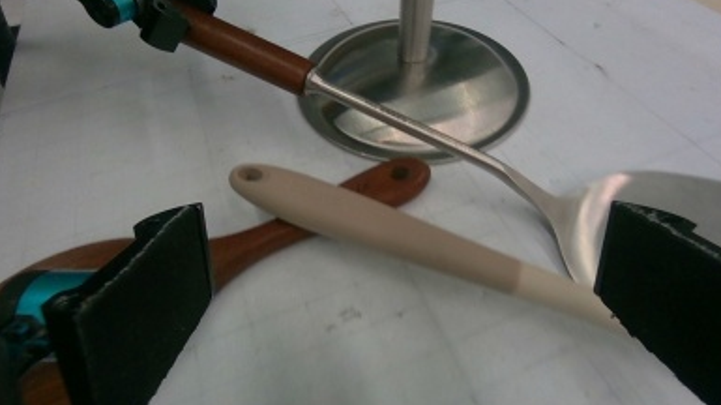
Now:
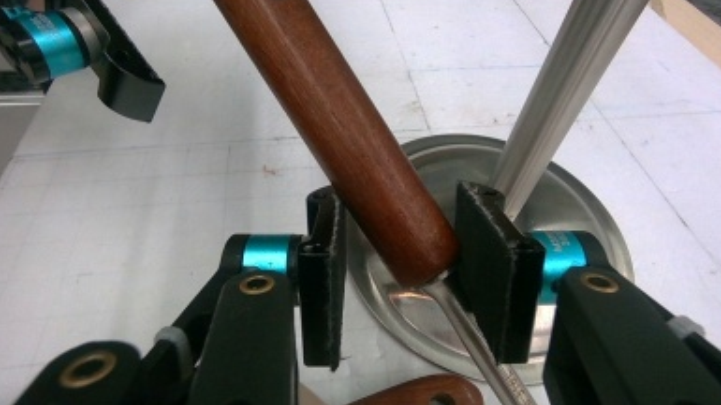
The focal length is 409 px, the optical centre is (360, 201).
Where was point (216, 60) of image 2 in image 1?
hidden
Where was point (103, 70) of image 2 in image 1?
moved
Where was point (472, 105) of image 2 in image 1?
[384, 2]
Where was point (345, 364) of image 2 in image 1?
[323, 178]
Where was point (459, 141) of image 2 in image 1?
[378, 25]
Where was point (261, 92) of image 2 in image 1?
hidden
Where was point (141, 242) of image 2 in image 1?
[136, 144]
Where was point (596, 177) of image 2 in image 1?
[491, 28]
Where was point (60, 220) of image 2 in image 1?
[60, 146]
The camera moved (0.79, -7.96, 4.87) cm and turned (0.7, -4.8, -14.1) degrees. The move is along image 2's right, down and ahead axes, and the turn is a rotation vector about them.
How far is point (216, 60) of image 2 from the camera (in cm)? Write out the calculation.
Same point in image 1: hidden, so can't triangulate
Depth: about 29.8 cm
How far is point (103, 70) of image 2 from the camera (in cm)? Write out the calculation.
Same point in image 1: it moved, so can't triangulate
Depth: about 10.3 cm
